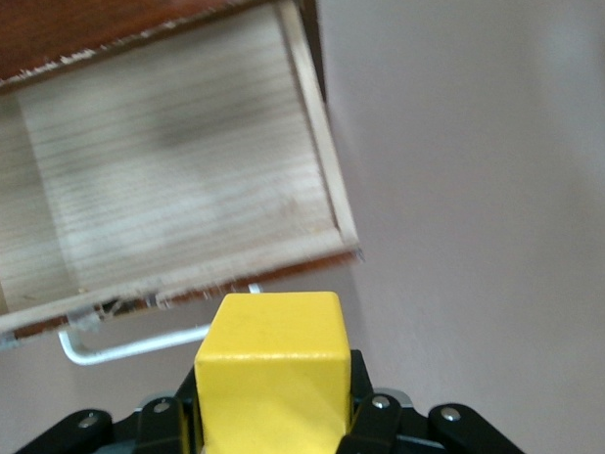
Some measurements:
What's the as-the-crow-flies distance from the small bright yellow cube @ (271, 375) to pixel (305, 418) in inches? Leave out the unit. 0.8
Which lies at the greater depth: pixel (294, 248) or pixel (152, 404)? pixel (294, 248)
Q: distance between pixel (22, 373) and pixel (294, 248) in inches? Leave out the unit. 16.6
